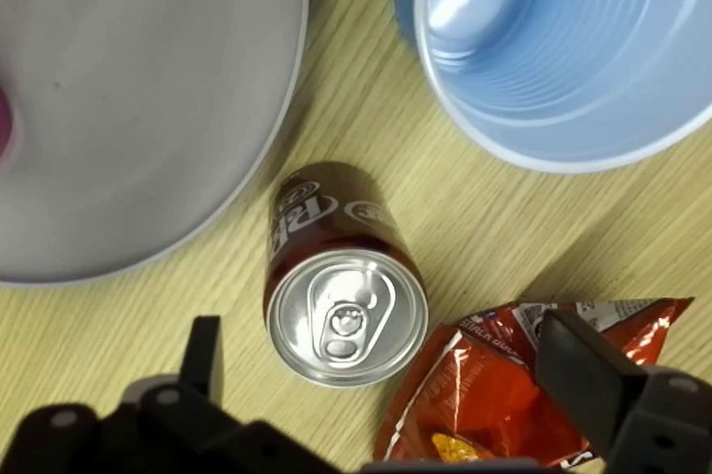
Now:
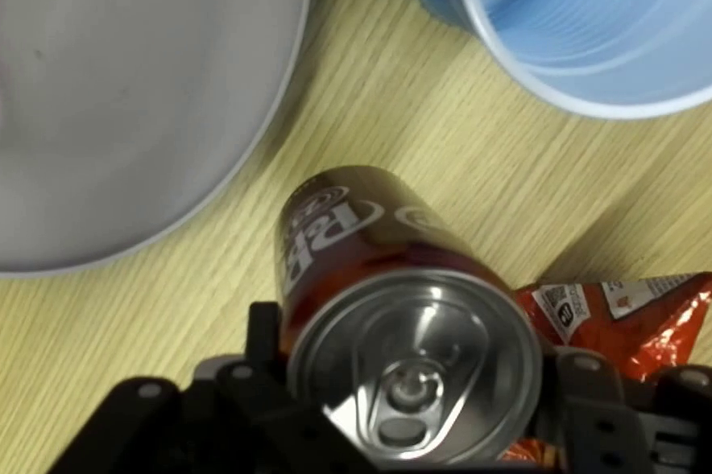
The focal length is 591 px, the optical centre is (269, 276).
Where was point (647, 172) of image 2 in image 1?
[621, 200]
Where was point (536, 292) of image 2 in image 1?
[515, 309]
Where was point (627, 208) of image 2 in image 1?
[602, 233]
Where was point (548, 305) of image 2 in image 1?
[526, 322]
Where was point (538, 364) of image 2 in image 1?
on the gripper
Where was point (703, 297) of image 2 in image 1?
[662, 322]
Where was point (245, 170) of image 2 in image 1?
[245, 193]
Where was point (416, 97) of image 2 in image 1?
[404, 128]
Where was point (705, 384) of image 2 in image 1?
on the gripper
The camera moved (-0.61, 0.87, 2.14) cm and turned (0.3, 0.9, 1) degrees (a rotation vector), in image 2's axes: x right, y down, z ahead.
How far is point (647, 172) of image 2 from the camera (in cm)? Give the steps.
Same point in image 1: (621, 200)
Lens distortion: small
Corrected for the turn = (621, 200) rotated by (-0.3, -0.9, -1) degrees = (607, 198)
Shift in x = 607 - 647 = -40 px
Pixels from centre = 607 - 269 = 338 px
Depth = (focal length * move right - pixels from centre * move ahead) / shift = (591 * (-0.61) - 338 * 2.14) / (-40) = (-360.51 - 723.32) / (-40) = -1083.83 / (-40) = 27.1 cm
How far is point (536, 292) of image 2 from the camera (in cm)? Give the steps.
Same point in image 1: (515, 309)
Lens distortion: small
Corrected for the turn = (515, 309) rotated by (-0.3, -0.9, -1) degrees = (505, 308)
Shift in x = 505 - 536 = -31 px
Pixels from centre = 505 - 269 = 236 px
Depth = (focal length * move right - pixels from centre * move ahead) / shift = (591 * (-0.61) - 236 * 2.14) / (-31) = (-360.51 - 505.04) / (-31) = -865.55 / (-31) = 27.9 cm
